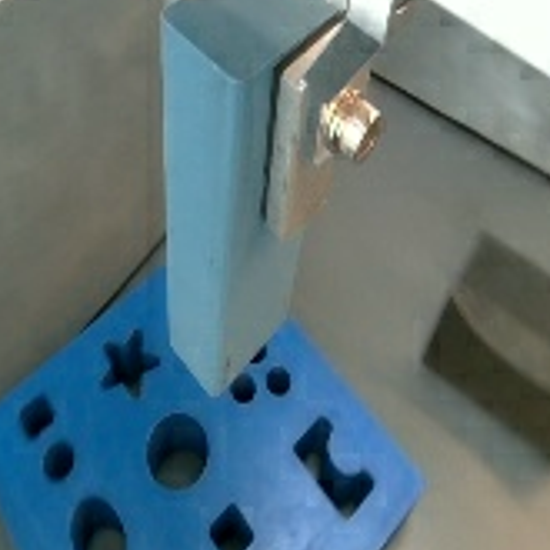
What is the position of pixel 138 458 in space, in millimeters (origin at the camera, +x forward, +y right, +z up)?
(353, -94, -95)

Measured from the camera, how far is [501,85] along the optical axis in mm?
589

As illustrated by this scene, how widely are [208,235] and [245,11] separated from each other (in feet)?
0.15

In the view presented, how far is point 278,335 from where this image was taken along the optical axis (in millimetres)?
408

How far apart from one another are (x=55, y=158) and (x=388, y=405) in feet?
1.05

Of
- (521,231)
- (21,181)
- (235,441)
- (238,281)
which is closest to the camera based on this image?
(238,281)

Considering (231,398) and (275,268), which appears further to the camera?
(231,398)

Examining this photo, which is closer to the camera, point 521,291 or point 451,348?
point 451,348

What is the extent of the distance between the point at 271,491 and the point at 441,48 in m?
0.44

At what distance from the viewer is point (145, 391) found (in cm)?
37.7

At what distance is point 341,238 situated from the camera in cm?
52.7

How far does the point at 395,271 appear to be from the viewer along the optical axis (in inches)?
20.14

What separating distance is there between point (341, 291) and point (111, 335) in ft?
0.70

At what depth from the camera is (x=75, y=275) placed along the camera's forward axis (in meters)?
0.44

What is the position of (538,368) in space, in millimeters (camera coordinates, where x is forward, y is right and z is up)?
(461, 219, -59)

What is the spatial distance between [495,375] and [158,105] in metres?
0.34

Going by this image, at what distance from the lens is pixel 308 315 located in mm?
480

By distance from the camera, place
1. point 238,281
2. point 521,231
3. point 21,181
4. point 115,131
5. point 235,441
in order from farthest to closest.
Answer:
1. point 521,231
2. point 115,131
3. point 21,181
4. point 235,441
5. point 238,281

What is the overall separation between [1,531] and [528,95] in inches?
23.18

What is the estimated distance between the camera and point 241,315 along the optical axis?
17.0cm

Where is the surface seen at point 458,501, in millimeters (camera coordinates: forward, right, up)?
(410, 137, -128)

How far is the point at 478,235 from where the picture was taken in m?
0.54

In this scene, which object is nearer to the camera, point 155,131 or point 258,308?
point 258,308
